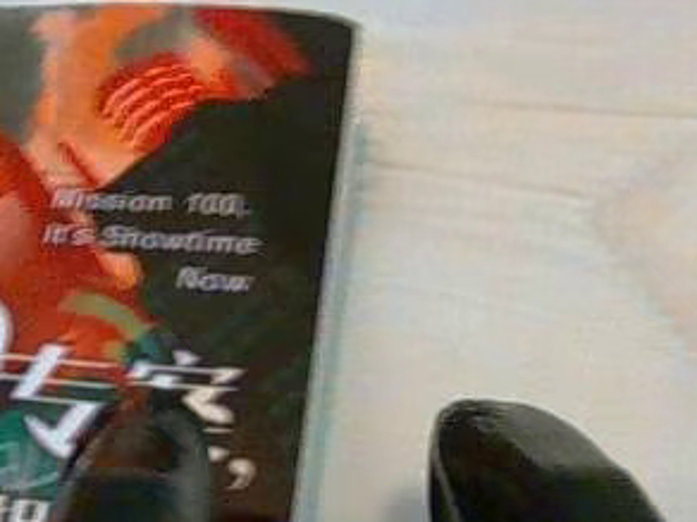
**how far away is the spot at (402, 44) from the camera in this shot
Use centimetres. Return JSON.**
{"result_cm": 18.7}

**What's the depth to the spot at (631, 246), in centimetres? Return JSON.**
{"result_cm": 16.5}

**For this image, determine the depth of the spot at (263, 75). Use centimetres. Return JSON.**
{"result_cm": 15.8}

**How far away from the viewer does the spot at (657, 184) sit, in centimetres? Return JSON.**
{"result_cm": 17.3}

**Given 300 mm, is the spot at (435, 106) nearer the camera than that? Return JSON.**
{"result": true}

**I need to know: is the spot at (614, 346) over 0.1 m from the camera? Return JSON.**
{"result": true}

